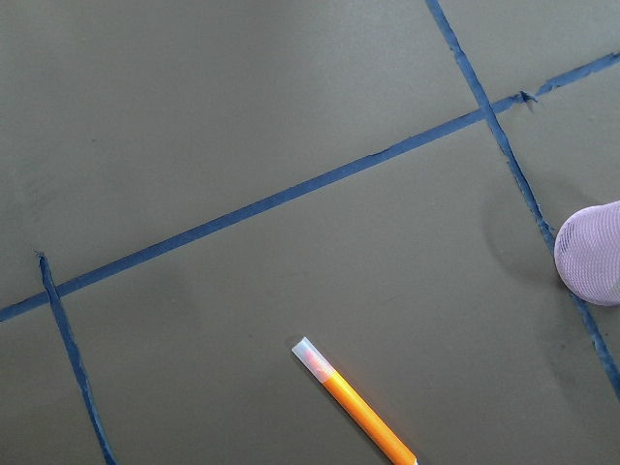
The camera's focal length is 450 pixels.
dist the spot at pixel (x=263, y=263) to the spot at pixel (x=555, y=242) in meters? 0.245 m.
What is the true 3D distance from the spot at pixel (x=520, y=255) to the spot at pixel (x=321, y=107) in meters? 0.211 m.
what is distance of the spot at pixel (x=363, y=50) to the camera
(Unit: meters) 0.400 m.
The spot at pixel (x=263, y=263) is how far from the camera in meters? 0.379 m.
distance from camera to the spot at pixel (x=468, y=123) in meters? 0.391 m.
Tell me how far into the scene the spot at pixel (x=520, y=255) sits, measured from the camera. (Unit: meters) 0.377 m.
What's the 3D distance the spot at pixel (x=468, y=123) to the spot at pixel (x=468, y=193) in meters? 0.062 m.
Report the depth value at the spot at pixel (x=321, y=107). (Unit: meters) 0.394 m.
